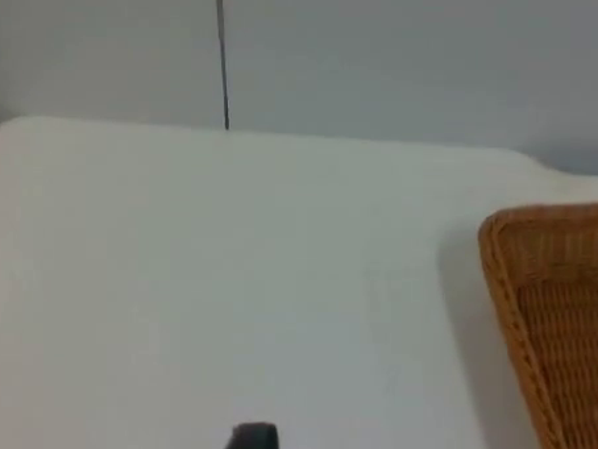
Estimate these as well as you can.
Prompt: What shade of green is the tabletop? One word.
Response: White

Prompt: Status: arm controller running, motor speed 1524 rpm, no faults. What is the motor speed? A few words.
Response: 1524 rpm

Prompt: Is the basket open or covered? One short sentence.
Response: The basket is open at the top.

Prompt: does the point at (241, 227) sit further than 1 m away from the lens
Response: No

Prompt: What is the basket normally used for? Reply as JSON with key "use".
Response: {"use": "holding or carrying items"}

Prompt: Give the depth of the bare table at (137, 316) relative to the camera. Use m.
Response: About 0.600 m

